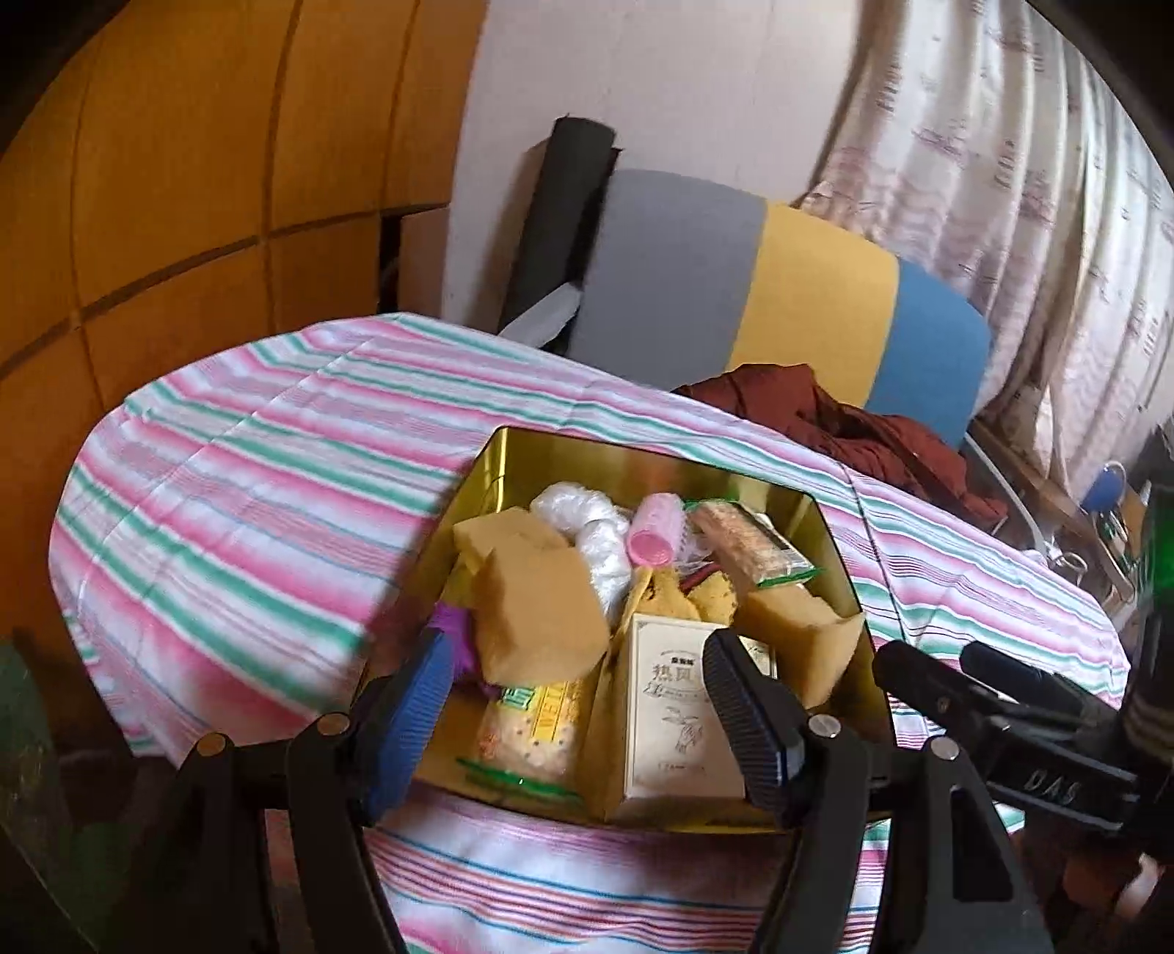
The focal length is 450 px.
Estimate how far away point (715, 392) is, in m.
0.66
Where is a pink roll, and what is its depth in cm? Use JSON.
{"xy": [658, 525], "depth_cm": 30.7}
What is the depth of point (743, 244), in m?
0.86
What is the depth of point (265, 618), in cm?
23.5
